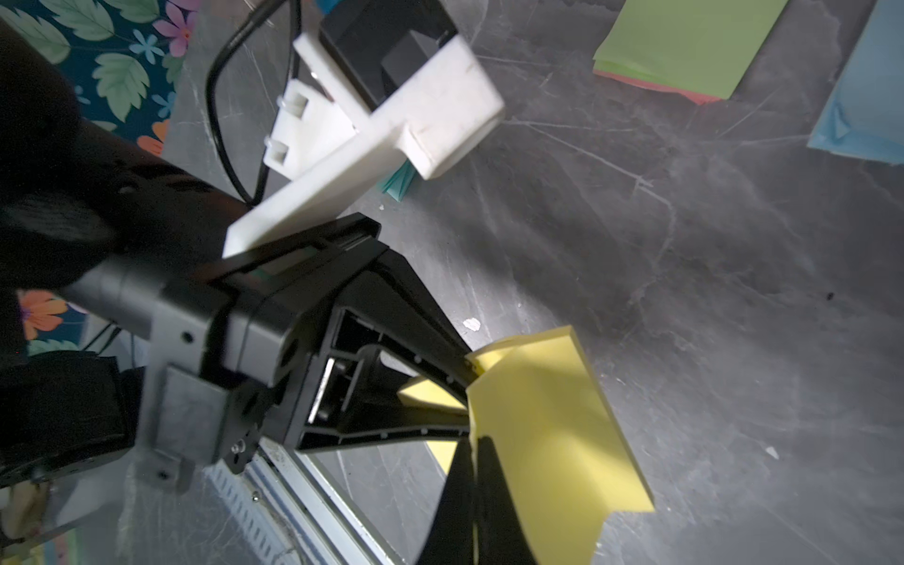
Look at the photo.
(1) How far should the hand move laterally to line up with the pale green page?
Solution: 11.4 centimeters to the right
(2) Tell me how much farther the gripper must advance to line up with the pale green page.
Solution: 14.6 centimeters
